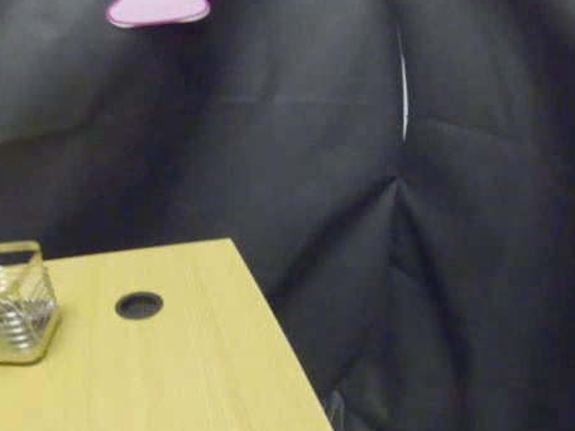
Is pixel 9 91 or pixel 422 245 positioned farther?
pixel 422 245

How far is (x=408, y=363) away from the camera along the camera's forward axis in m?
0.77

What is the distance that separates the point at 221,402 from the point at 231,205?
493 mm

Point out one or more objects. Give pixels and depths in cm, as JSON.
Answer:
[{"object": "worktop", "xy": [99, 391], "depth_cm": 29.9}]

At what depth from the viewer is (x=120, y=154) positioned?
2.126 ft

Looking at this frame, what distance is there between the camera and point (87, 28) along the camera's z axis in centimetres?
55.3

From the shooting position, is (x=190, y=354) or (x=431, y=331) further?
(x=431, y=331)

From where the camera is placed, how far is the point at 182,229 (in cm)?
73.3

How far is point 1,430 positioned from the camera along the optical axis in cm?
22.8

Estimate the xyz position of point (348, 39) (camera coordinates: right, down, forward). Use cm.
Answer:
(14.9, -38.1, 70.6)

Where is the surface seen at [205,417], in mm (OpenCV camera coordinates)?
(-56, 185, 285)

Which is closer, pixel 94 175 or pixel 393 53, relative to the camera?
pixel 94 175

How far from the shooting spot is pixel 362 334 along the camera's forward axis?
0.92 metres

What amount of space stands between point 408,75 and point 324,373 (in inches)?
30.88

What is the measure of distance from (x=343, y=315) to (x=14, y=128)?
78.5 cm

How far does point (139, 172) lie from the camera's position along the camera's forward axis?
2.200 ft

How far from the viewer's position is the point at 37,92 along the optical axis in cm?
55.7

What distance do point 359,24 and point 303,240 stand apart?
514 millimetres
